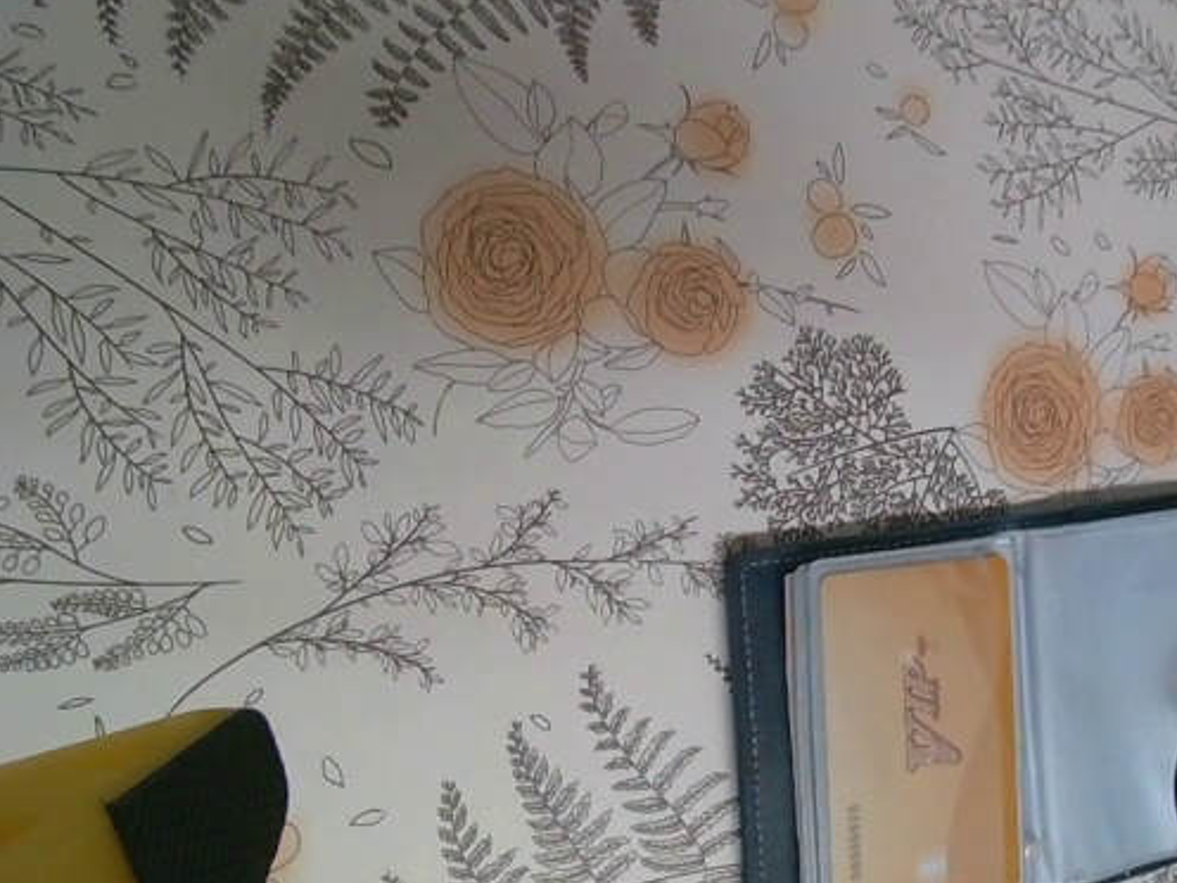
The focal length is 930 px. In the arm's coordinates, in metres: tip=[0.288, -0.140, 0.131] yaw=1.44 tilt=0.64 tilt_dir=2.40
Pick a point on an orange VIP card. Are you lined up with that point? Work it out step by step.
Orange VIP card: at (921, 715)
Going straight down, the gripper lands at: (517, 600)
Gap right in the image ≈ 0.096 m
Gap up in the image ≈ -0.034 m
Image right, in the arm's axes = (cos(yaw), sin(yaw)) = (cos(1.44), sin(1.44)) = (0.130, 0.991)
Image up, in the arm's axes = (-sin(yaw), cos(yaw)) = (-0.991, 0.130)
Move = gap right × image right + gap up × image up = 0.096 × (0.130, 0.991) + (-0.034) × (-0.991, 0.130) = (0.046, 0.091) m
Goal = tip + move = (0.288, -0.140) + (0.046, 0.091) = (0.334, -0.049) m
Length of the move = √(0.046² + 0.091²) = 0.102 m
Lined up (within 0.02 m)? 0.102 ≥ 0.02, so no
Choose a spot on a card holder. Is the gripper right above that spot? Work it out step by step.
Card holder: at (758, 575)
Going straight down, the gripper lands at: (517, 600)
Gap right in the image ≈ 0.055 m
Gap up in the image ≈ 0.002 m
Image right, in the arm's axes = (cos(yaw), sin(yaw)) = (cos(1.44), sin(1.44)) = (0.130, 0.991)
Image up, in the arm's axes = (-sin(yaw), cos(yaw)) = (-0.991, 0.130)
Move = gap right × image right + gap up × image up = 0.055 × (0.130, 0.991) + 0.002 × (-0.991, 0.130) = (0.005, 0.055) m
Goal = tip + move = (0.288, -0.140) + (0.005, 0.055) = (0.293, -0.085) m
Length of the move = √(0.005² + 0.055²) = 0.055 m
Lined up (within 0.02 m)? 0.055 ≥ 0.02, so no
